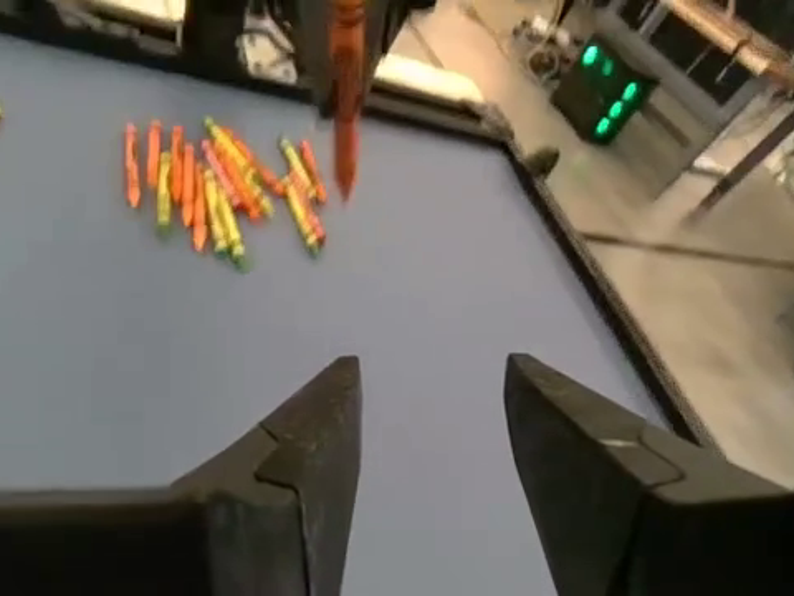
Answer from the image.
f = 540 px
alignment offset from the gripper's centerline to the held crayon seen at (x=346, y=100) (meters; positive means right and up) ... [-0.021, 0.053]
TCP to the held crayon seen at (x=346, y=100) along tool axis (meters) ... 0.079
